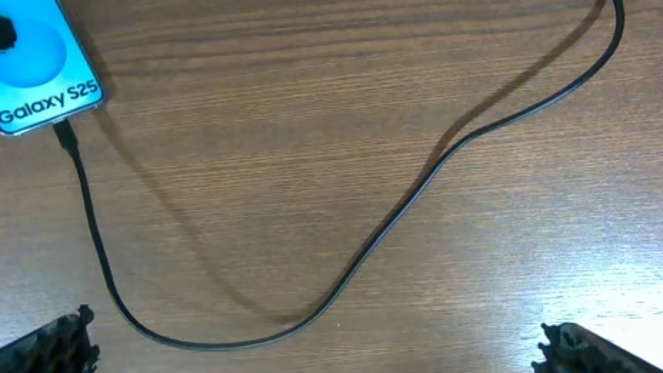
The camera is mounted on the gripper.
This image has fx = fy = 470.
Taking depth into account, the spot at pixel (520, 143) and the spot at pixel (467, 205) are 2.1 inches apart.
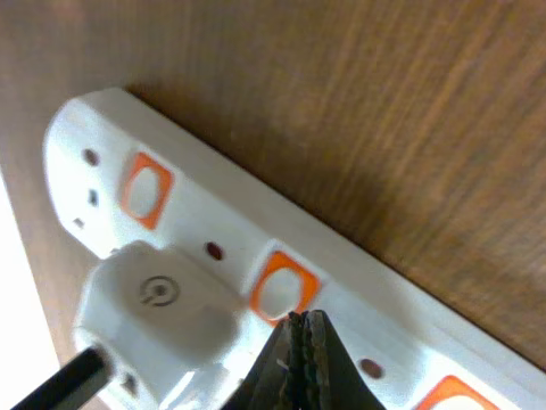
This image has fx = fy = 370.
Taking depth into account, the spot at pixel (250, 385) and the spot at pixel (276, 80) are 3.0 inches apart.
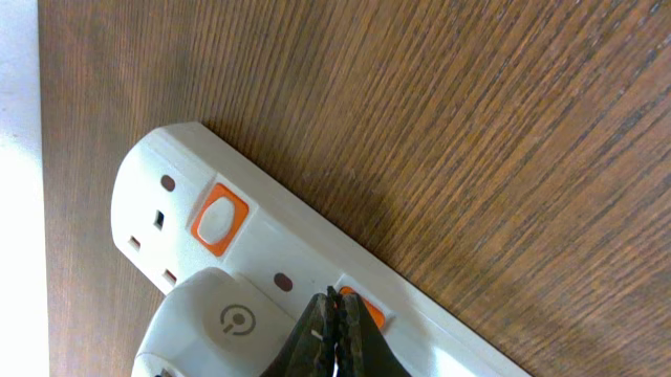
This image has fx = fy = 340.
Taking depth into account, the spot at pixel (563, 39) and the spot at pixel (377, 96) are 1.9 inches apart.
